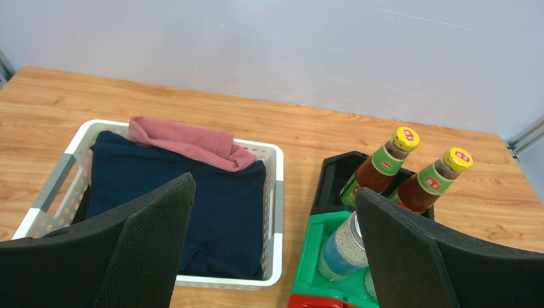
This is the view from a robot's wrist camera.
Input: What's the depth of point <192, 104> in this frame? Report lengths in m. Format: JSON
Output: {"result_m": 0.570}
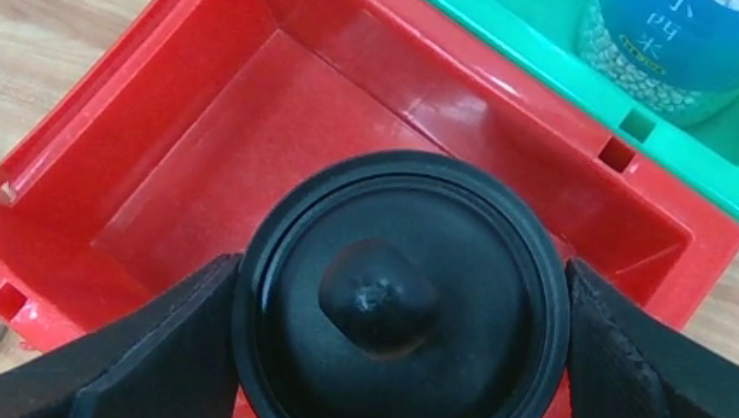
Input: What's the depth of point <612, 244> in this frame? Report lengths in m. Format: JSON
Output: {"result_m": 0.206}
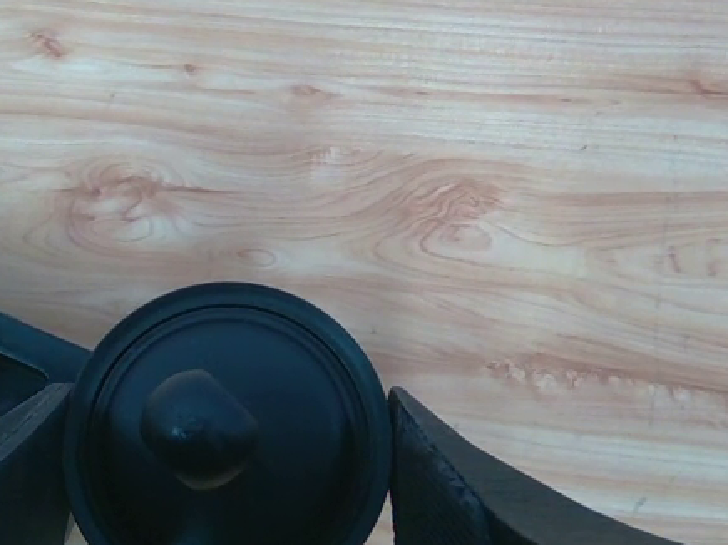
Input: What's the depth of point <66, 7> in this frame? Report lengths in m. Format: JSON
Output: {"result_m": 0.273}
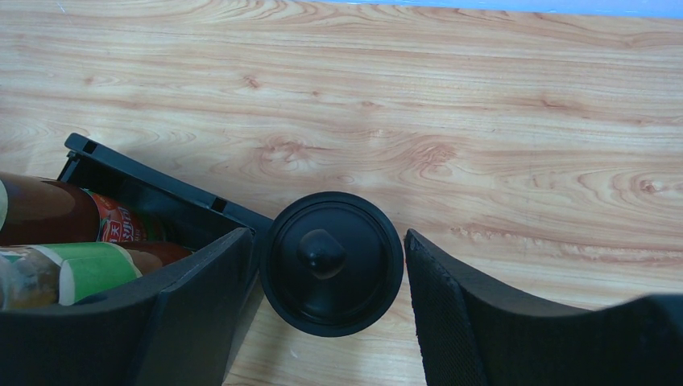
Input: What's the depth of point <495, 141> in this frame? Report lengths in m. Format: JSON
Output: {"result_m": 0.270}
